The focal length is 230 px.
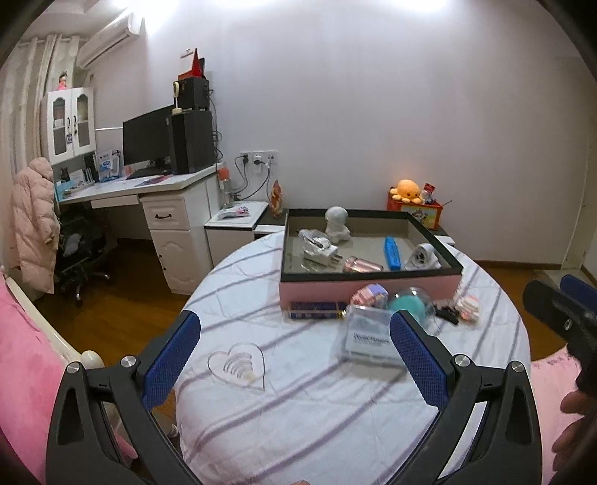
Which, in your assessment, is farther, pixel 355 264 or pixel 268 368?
pixel 355 264

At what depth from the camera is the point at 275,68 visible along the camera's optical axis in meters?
1.109

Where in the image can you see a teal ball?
(407, 304)

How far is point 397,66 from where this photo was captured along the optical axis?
0.991 meters

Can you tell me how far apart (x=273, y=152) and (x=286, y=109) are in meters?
0.292

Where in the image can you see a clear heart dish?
(239, 366)

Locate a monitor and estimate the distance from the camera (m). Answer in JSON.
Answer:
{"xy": [147, 140], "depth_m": 1.244}

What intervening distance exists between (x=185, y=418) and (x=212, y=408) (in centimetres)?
3.8

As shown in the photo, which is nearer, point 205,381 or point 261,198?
point 205,381

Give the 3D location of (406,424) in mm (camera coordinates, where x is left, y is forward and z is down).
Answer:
(-110, 151, 172)

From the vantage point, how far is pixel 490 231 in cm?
138.5

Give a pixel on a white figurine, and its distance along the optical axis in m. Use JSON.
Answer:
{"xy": [337, 224], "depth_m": 0.454}

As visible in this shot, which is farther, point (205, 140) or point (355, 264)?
point (205, 140)

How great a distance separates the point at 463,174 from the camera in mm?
1243

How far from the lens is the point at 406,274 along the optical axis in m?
0.285

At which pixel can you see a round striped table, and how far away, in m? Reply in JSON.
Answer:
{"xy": [299, 410], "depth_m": 0.178}

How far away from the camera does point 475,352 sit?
8.07 inches

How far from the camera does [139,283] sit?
4.777 ft

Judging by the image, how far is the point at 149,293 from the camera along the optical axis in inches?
53.69

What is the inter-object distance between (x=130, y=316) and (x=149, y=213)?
0.680 metres

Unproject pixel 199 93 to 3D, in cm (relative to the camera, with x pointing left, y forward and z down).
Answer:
(55.0, 106.0, -89.8)

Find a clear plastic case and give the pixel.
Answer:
(368, 336)

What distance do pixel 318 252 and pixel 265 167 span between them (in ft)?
3.883
